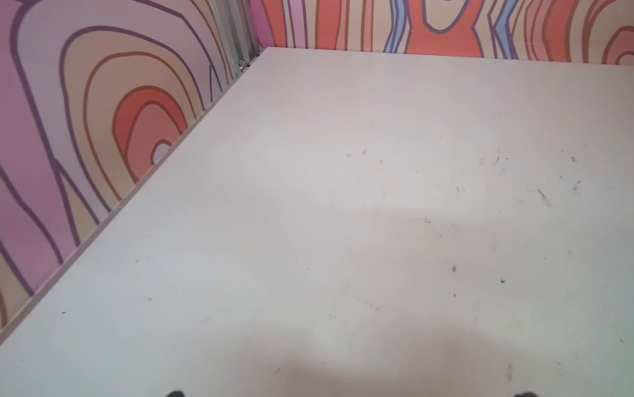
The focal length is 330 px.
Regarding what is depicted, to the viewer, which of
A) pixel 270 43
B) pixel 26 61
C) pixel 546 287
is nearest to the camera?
pixel 546 287

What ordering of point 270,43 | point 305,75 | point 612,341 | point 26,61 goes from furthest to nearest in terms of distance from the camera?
1. point 270,43
2. point 305,75
3. point 26,61
4. point 612,341

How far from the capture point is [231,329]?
0.605ft

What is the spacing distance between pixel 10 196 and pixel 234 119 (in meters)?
0.18

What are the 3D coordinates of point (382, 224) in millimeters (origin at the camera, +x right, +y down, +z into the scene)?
(46, 17, 221)

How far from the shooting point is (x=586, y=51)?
36.2 centimetres

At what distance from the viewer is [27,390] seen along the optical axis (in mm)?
179

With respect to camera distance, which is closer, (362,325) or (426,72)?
(362,325)

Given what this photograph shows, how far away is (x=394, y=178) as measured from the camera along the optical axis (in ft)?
0.82

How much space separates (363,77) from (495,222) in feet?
0.73

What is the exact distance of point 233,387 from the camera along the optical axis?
162 mm

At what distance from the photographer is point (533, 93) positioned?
0.31 m

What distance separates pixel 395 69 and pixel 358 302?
0.908 feet

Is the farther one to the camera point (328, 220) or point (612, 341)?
point (328, 220)

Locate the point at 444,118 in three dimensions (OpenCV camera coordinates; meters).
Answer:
(0.118, -0.068, 0.297)

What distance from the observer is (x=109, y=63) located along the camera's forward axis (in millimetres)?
325

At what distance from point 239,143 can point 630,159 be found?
1.049 ft

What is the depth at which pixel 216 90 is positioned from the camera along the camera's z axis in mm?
456

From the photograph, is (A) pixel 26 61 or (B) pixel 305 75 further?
(B) pixel 305 75

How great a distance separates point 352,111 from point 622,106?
0.24 m

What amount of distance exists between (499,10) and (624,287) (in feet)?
1.06

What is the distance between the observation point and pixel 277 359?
16.8cm

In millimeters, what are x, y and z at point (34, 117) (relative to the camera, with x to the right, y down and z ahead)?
(-212, -56, 274)
